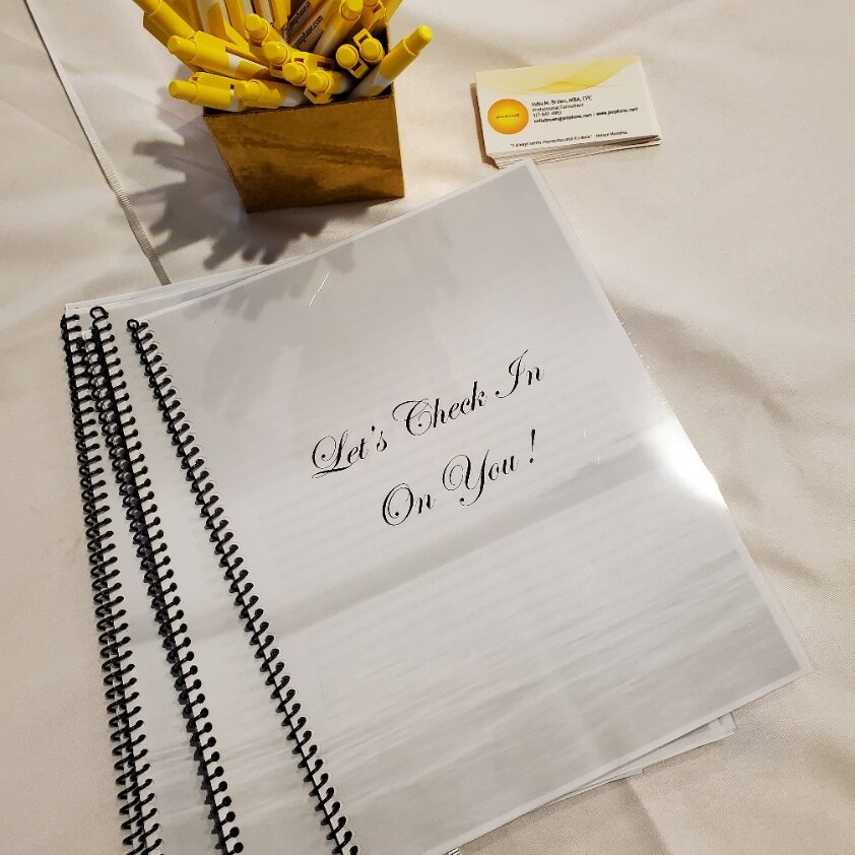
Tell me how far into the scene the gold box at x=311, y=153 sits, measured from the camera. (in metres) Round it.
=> About 0.48 metres
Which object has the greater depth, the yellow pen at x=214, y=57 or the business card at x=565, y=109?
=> The business card
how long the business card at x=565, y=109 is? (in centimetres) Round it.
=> About 9 centimetres
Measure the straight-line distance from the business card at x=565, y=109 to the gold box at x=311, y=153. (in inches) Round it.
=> About 6 inches
